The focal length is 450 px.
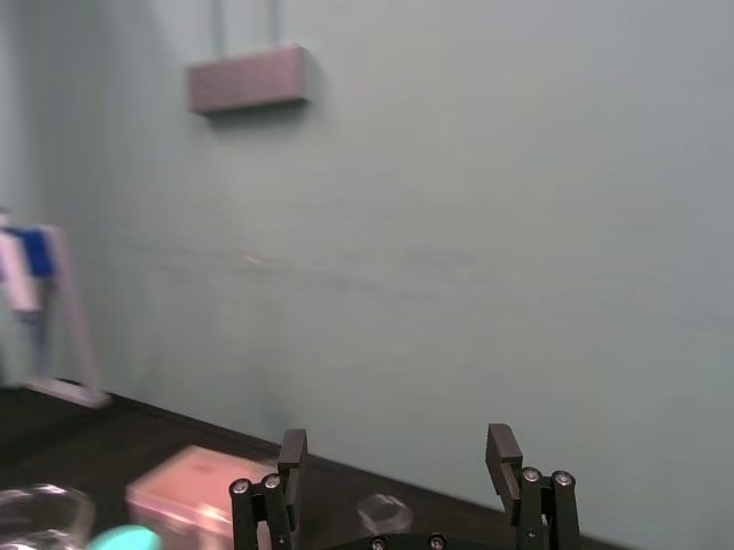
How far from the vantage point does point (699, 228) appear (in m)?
0.583

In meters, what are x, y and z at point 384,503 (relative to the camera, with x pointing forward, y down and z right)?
(0.406, 0.200, 0.012)

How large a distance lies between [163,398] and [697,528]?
1.107 meters

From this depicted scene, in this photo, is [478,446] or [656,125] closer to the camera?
[656,125]

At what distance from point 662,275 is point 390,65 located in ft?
1.688

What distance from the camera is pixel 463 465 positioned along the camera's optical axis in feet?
2.592

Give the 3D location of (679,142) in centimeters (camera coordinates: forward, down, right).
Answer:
(57.8, -18.1, 39.8)

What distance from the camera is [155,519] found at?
39.6cm

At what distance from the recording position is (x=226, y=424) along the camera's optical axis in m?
1.045

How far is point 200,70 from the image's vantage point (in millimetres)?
856

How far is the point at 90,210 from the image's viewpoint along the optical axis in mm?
1134

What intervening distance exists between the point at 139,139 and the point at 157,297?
0.365 m

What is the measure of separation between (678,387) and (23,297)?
906 mm

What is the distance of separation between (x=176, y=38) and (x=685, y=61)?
2.952ft

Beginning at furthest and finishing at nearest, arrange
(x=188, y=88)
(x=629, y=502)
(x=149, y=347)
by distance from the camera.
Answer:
(x=149, y=347) → (x=188, y=88) → (x=629, y=502)

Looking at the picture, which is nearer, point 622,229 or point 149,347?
point 622,229

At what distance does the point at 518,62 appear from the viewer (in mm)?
646

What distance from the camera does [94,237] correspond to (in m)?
1.143

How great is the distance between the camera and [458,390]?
0.771m

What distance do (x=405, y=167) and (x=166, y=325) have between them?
27.60 inches

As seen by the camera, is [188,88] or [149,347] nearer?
[188,88]

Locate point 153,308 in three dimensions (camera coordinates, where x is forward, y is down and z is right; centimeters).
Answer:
(108.8, 6.4, -52.9)

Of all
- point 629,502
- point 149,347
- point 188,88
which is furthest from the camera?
point 149,347
